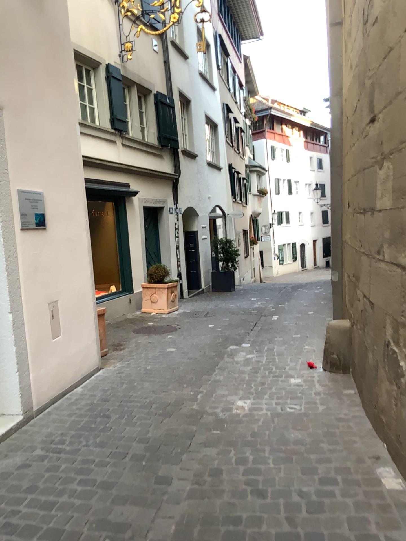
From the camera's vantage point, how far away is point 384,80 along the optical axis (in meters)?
2.49

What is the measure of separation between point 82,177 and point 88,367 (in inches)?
73.1

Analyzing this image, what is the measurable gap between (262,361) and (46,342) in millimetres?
2183

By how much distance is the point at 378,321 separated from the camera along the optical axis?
280cm

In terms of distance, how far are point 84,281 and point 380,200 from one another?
9.28ft

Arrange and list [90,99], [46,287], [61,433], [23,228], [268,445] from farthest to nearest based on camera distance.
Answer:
[90,99]
[46,287]
[23,228]
[61,433]
[268,445]

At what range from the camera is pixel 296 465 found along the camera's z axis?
252 cm

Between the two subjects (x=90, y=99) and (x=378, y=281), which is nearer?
(x=378, y=281)

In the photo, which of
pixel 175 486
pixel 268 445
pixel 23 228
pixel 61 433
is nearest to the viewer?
pixel 175 486

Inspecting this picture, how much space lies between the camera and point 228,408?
346 centimetres

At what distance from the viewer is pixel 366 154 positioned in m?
2.99

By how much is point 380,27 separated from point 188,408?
2.87 meters

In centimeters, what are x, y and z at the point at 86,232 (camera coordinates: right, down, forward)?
(-114, -32, 443)

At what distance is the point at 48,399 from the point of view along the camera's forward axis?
3.62 metres

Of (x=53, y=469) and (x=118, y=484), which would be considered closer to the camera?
(x=118, y=484)

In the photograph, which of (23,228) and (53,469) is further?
(23,228)

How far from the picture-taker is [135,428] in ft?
10.2

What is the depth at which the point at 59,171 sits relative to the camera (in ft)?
12.8

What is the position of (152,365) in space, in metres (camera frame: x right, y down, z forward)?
(-0.52, 1.05, 4.63)

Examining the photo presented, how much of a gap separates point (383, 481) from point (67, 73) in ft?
13.2

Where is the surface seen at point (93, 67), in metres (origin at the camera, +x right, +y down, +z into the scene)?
(-1.18, -2.14, 4.86)

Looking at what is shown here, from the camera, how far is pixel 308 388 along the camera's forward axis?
3.75 meters

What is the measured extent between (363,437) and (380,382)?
1.22ft
